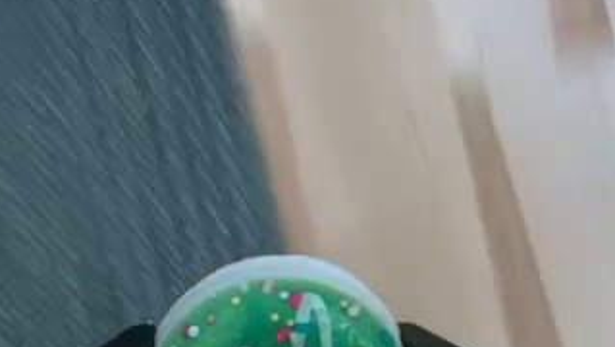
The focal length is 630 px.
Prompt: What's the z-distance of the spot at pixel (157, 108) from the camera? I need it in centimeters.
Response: 16.2 cm

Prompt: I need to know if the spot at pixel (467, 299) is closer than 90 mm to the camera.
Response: nope

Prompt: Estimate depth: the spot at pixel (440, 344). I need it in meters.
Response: 0.096 m

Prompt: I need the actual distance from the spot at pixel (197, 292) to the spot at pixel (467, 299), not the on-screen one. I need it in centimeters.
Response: 9.0 cm

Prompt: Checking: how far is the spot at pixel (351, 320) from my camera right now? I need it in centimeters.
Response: 8.9 cm

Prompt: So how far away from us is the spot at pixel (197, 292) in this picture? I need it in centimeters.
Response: 9.3 cm

